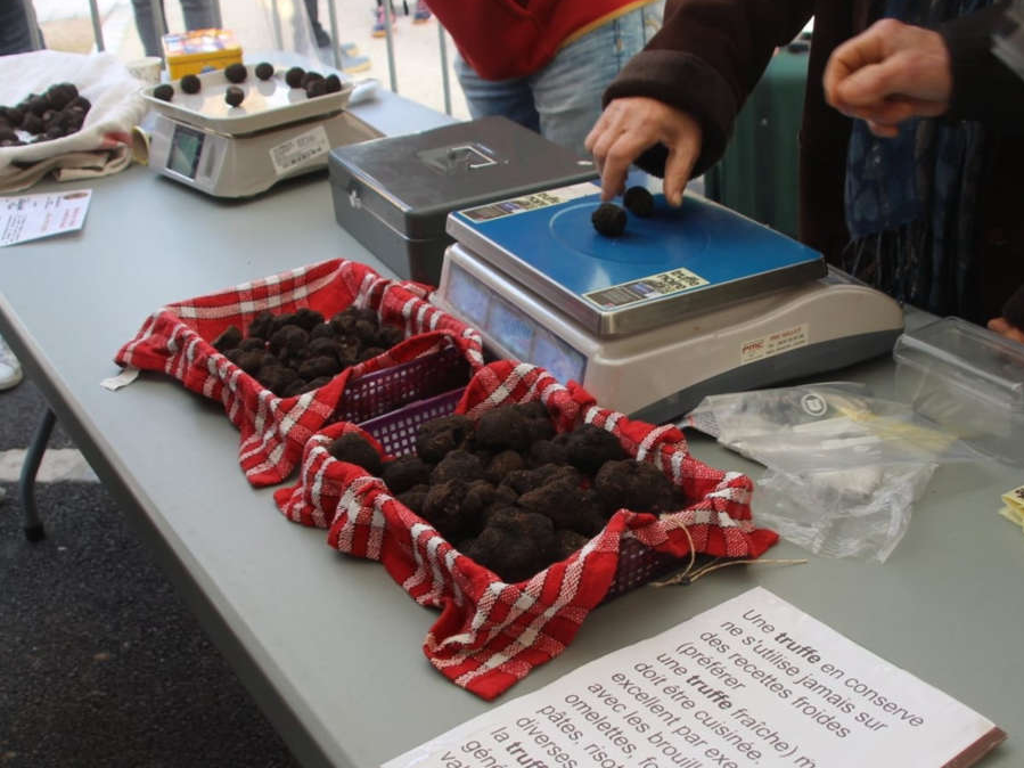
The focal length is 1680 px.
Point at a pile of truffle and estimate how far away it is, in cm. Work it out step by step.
Pixel: (514, 484)
Opposite edges: (328, 449), (682, 498)
Size in pixels = sqrt((682 - 328)^2 + (498 - 449)^2) = 357 px
Real size: about 24.6 cm
Distance = focal length * real size / size in pixels = 1680 * 24.6 / 357 = 115.8 cm
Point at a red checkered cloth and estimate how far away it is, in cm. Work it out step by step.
Pixel: (558, 591)
Opposite edges: (296, 519), (747, 505)
Size in pixels = sqrt((747 - 296)^2 + (519 - 505)^2) = 451 px
Real size: about 30.4 cm
Distance = focal length * real size / size in pixels = 1680 * 30.4 / 451 = 113.2 cm
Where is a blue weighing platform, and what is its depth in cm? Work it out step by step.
Pixel: (632, 260)
Opposite edges: (447, 231), (825, 274)
Size in pixels = sqrt((825 - 447)^2 + (274 - 231)^2) = 380 px
Real size: about 30.9 cm
Distance = focal length * real size / size in pixels = 1680 * 30.9 / 380 = 136.6 cm
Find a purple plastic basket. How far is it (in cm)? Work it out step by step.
Pixel: (445, 405)
Opposite edges: (387, 414), (655, 574)
Size in pixels = sqrt((655 - 387)^2 + (574 - 414)^2) = 312 px
Real size: about 23.9 cm
Distance = focal length * real size / size in pixels = 1680 * 23.9 / 312 = 128.7 cm
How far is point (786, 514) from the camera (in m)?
1.21
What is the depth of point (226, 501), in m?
1.24
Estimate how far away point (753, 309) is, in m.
1.34
